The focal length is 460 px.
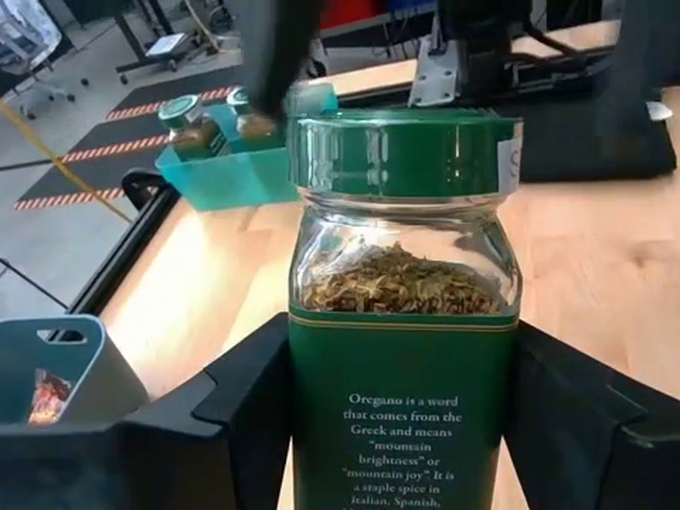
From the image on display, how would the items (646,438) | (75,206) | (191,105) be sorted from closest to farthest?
(646,438)
(191,105)
(75,206)

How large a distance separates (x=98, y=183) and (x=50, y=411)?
2935 millimetres

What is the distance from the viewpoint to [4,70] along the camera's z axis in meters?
4.642

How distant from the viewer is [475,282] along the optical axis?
0.079 metres

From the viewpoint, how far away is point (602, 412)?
2.39 inches

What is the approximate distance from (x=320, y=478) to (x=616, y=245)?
0.314 meters

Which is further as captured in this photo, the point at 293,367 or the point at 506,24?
the point at 506,24

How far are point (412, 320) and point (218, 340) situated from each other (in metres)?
0.323

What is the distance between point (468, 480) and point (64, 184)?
3.485m

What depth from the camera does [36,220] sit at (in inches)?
108.17

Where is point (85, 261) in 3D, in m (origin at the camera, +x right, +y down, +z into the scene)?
(-1.241, 0.032, 2.246)

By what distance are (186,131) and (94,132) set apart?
3.642 metres

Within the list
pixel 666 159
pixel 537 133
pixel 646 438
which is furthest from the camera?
pixel 537 133

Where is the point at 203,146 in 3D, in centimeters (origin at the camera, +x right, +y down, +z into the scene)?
(-14.3, -11.3, 48.2)

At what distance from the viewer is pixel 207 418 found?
0.199ft

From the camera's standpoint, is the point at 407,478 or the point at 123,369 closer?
the point at 407,478

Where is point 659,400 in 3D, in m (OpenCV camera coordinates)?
(0.045, 0.020, 0.063)

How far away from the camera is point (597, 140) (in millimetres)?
393

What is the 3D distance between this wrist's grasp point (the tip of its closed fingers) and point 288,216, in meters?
0.373

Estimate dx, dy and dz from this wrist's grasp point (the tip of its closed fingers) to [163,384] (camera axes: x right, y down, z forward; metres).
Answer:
(-0.150, 0.082, 0.250)

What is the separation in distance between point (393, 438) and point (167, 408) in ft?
0.137

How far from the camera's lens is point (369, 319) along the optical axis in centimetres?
7.9

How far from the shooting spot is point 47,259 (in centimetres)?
236.9

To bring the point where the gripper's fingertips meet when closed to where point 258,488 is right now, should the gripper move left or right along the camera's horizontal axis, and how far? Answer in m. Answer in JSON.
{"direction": "left", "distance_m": 0.024}

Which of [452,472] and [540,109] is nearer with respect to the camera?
[452,472]

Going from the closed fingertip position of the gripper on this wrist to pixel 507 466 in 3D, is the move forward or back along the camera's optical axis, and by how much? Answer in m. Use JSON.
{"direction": "forward", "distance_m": 0.134}

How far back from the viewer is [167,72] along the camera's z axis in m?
4.104
